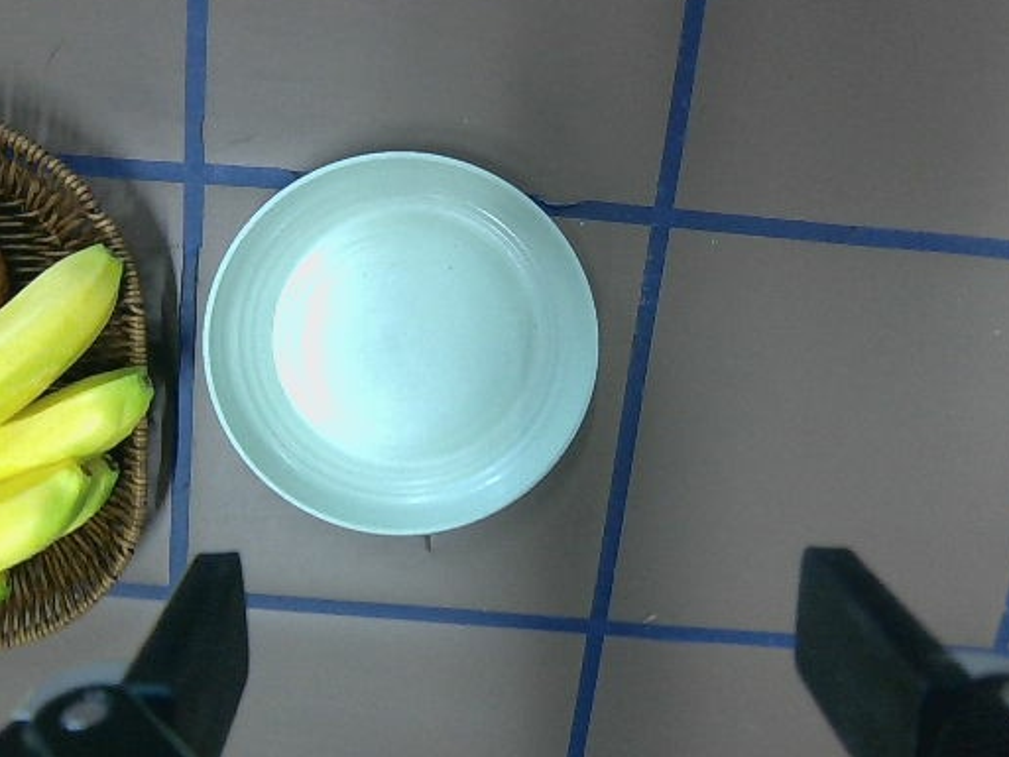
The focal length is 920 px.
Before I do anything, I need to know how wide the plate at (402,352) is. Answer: 196 millimeters.
